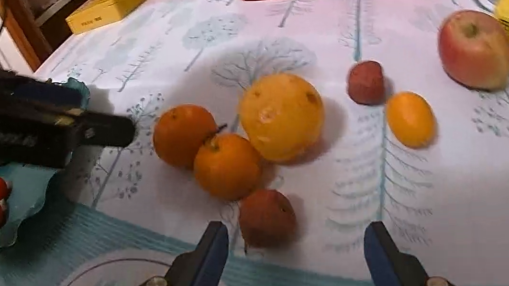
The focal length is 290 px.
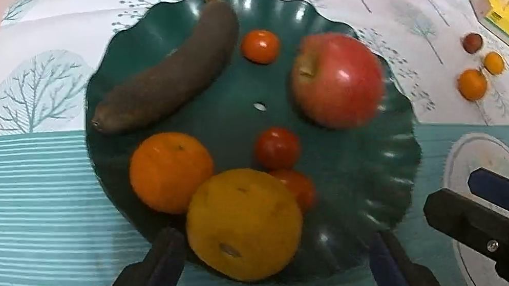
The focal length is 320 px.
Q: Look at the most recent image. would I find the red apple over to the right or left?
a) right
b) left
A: a
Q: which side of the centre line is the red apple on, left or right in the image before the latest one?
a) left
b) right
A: b
